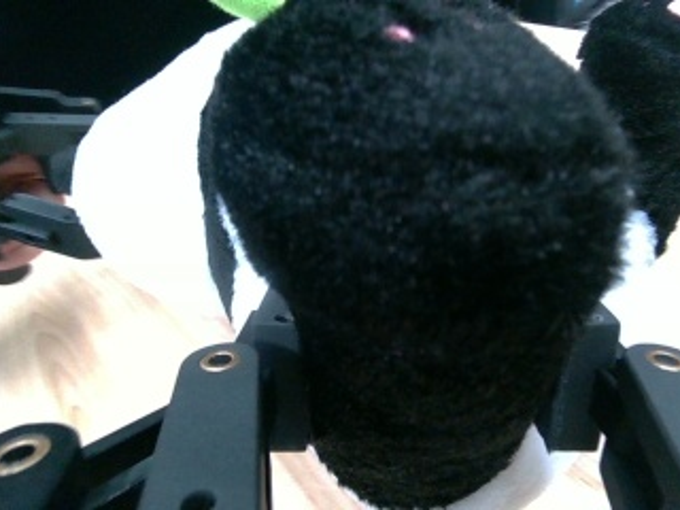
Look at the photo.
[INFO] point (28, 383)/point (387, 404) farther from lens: Point (28, 383)
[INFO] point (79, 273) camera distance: 396 millimeters
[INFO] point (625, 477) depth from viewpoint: 65 millimeters
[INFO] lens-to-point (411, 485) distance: 82 millimeters
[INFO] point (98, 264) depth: 394 millimeters
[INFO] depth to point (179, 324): 319 millimeters
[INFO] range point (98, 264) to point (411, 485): 377 millimeters
